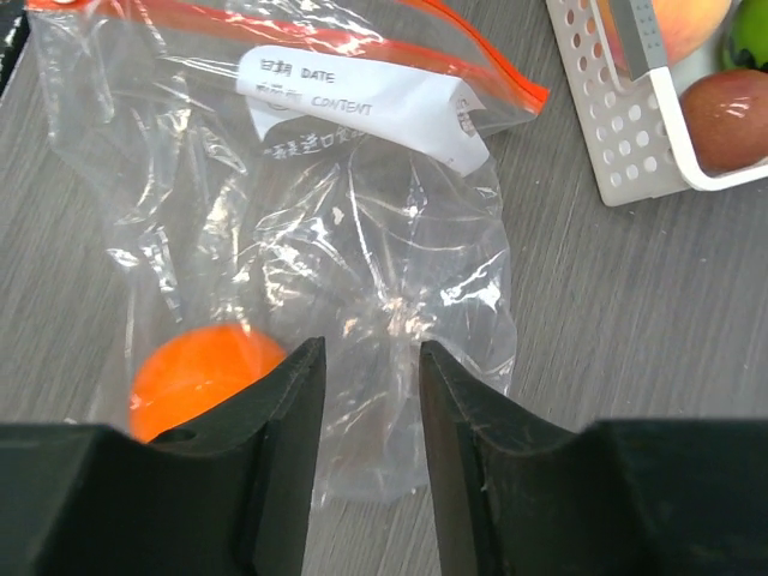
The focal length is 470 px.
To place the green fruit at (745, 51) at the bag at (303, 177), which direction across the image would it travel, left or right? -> Left.
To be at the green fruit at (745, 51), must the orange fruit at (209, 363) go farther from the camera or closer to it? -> Farther.
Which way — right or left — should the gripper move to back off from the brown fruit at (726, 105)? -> Left.
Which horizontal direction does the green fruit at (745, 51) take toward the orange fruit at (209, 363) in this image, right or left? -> Left.
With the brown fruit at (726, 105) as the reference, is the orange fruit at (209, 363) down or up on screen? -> Down.
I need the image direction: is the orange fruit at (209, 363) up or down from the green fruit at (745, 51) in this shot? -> Down.
